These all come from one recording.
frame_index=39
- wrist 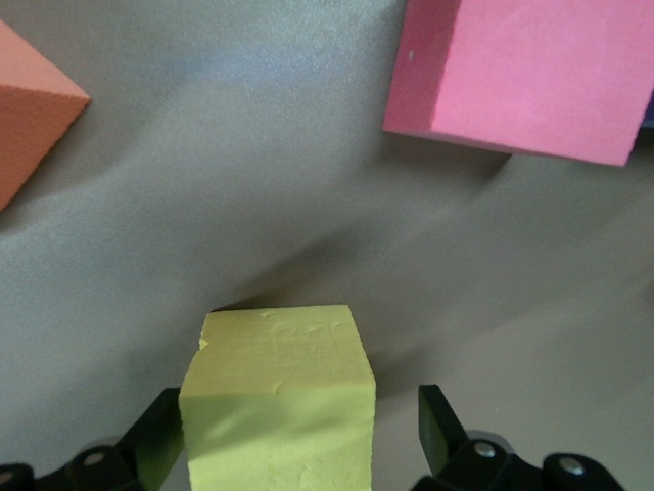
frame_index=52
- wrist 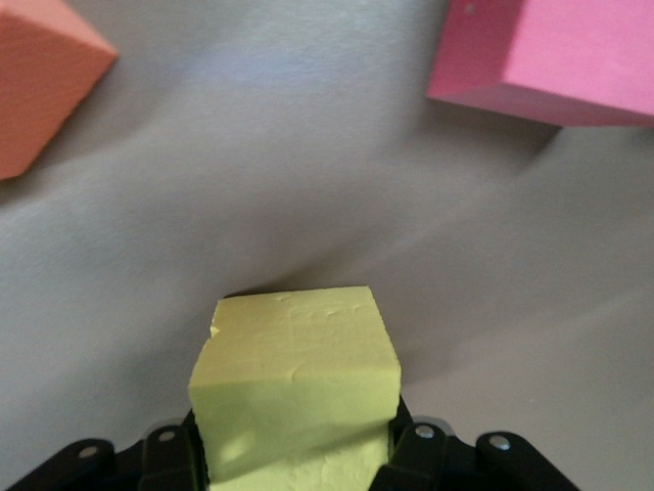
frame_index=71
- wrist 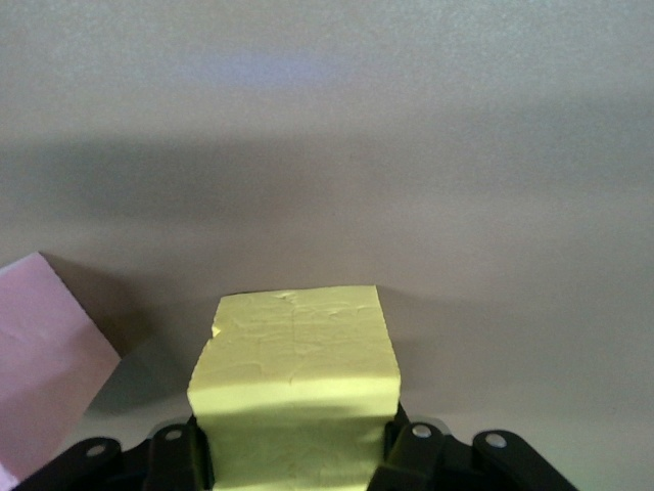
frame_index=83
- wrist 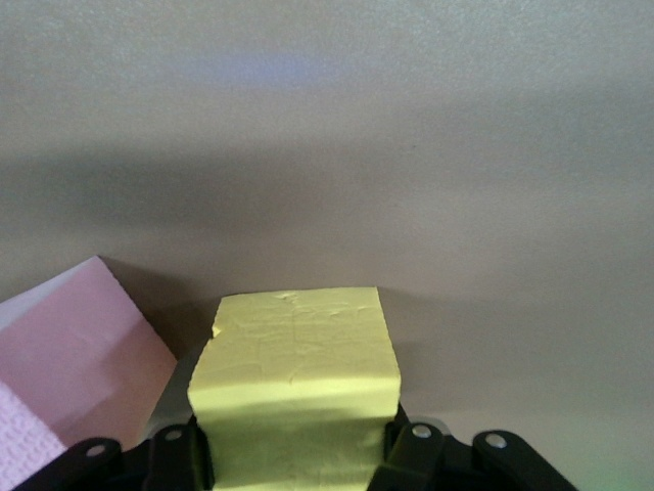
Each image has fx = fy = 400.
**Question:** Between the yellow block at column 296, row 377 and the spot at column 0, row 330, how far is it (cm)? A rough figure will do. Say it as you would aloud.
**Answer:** nine centimetres

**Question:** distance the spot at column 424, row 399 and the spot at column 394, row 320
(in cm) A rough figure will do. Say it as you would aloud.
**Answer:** five centimetres

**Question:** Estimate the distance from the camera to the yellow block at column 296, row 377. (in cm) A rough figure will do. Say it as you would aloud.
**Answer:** eleven centimetres

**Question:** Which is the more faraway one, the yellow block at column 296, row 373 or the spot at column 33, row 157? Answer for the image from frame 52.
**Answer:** the spot at column 33, row 157

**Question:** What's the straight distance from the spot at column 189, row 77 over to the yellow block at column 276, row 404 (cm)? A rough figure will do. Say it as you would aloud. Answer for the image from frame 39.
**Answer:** twelve centimetres

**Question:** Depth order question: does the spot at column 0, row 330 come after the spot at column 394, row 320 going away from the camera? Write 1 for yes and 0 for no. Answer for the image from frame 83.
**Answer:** 0

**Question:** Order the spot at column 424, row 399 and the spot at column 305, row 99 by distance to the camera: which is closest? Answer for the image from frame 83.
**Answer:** the spot at column 305, row 99

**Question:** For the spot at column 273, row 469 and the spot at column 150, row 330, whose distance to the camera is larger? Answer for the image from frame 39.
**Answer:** the spot at column 150, row 330

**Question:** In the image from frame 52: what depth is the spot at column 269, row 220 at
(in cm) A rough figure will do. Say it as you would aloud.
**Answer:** sixteen centimetres

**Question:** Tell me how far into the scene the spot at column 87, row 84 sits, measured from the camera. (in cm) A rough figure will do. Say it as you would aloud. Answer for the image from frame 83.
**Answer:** thirteen centimetres

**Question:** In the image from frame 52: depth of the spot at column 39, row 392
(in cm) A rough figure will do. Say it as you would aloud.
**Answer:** seventeen centimetres

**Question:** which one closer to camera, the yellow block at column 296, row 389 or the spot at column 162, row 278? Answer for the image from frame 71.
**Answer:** the yellow block at column 296, row 389

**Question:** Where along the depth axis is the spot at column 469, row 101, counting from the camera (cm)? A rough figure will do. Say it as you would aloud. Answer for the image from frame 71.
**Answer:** fourteen centimetres

